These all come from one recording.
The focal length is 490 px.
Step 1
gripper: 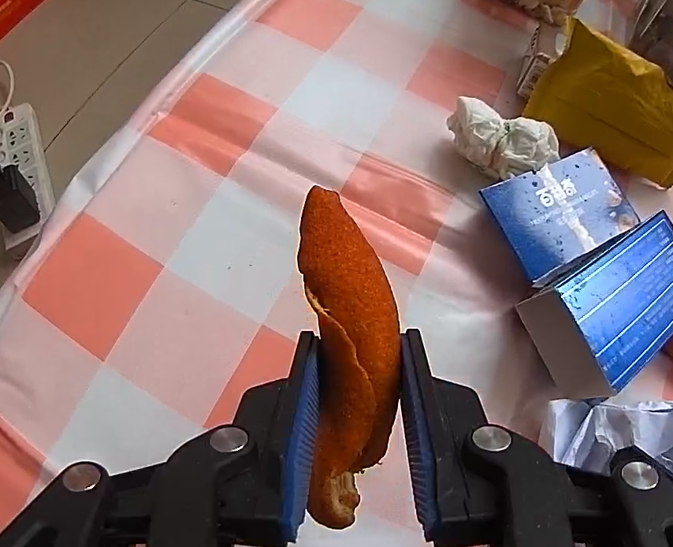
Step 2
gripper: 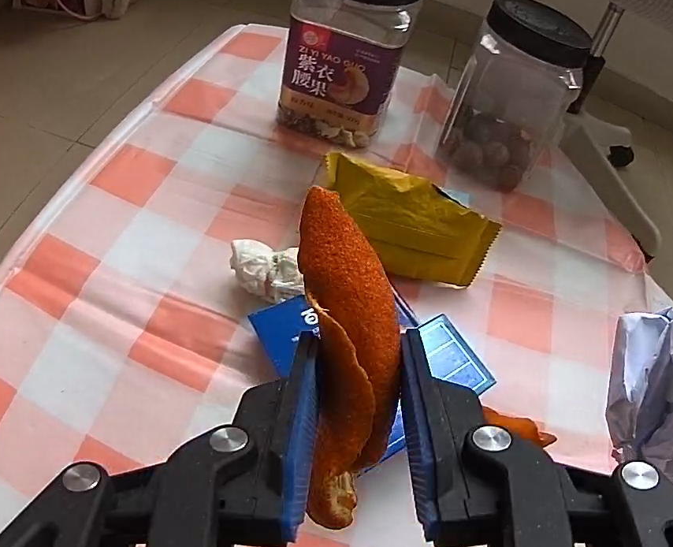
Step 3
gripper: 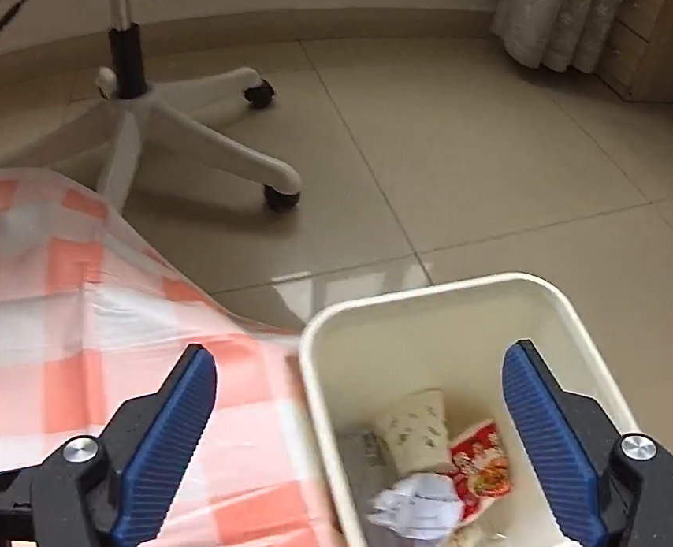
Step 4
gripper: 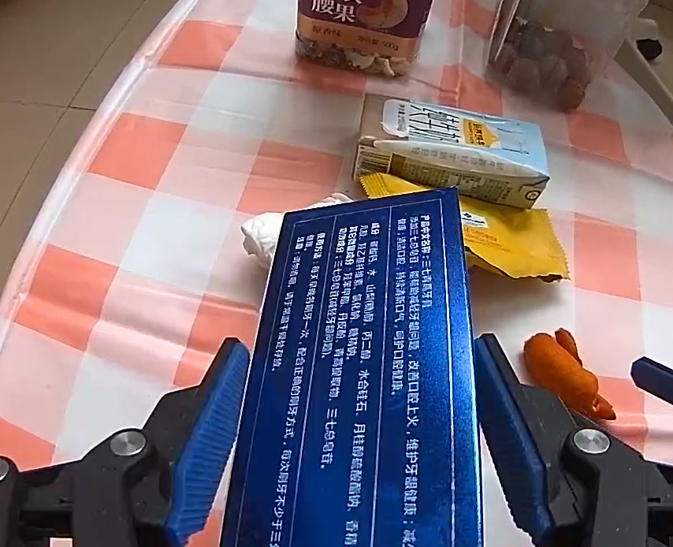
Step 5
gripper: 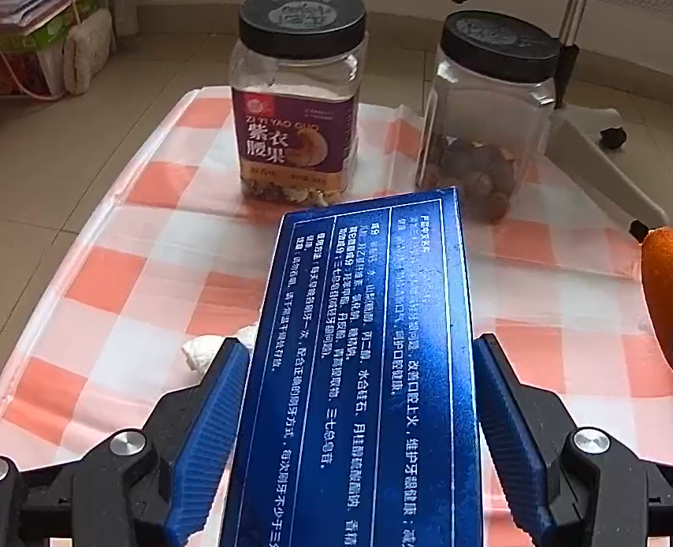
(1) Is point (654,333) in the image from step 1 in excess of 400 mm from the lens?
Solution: no
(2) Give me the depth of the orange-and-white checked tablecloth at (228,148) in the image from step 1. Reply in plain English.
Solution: 255 mm or so.
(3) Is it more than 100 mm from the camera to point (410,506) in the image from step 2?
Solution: yes
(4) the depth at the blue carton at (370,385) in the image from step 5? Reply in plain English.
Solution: 105 mm from the camera.
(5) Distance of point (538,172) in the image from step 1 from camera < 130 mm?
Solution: no
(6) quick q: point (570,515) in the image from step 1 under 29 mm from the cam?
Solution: no
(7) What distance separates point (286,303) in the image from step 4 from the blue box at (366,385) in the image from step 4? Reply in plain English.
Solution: Straight line: 36 mm.
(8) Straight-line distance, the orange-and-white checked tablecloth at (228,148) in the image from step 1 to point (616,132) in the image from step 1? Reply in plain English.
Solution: It's about 234 mm.
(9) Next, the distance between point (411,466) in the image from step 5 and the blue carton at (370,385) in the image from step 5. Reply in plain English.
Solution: 22 mm or so.
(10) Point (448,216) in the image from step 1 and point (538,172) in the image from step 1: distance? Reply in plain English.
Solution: Approximately 56 mm.
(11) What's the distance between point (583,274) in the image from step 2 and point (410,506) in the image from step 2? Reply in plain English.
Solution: I'd say 253 mm.
